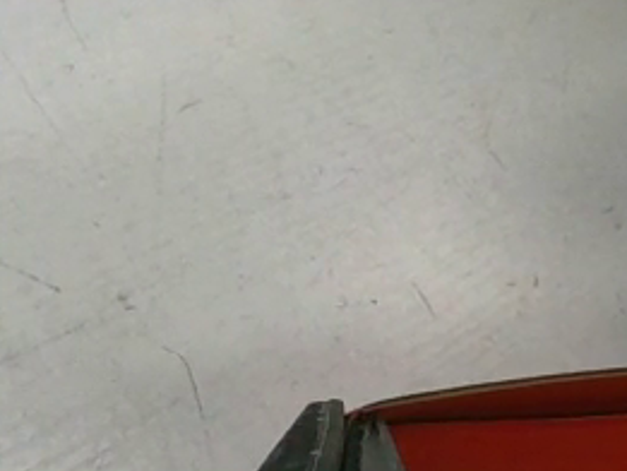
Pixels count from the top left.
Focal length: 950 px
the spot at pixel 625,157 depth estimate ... 0.30 meters
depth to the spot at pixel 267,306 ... 0.25 meters
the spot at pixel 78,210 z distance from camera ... 0.25 meters
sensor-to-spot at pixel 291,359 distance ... 0.24 meters
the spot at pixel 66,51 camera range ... 0.26 meters
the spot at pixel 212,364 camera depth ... 0.24 meters
